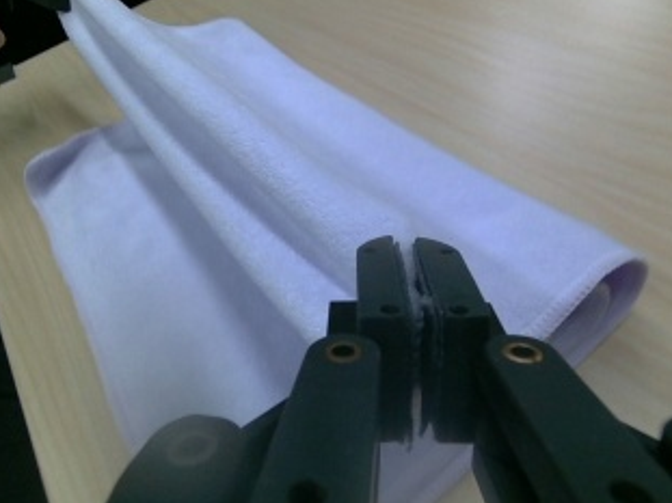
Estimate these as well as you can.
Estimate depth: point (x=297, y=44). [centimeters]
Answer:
42.5 centimeters.
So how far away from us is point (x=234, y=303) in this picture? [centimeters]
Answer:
24.3 centimeters.
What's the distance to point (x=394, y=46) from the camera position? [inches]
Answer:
15.1 inches.
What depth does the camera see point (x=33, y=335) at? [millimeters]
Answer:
272 millimeters.
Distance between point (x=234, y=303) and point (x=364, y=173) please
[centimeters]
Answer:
10.4 centimeters.
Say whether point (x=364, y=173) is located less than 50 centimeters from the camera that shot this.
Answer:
Yes.
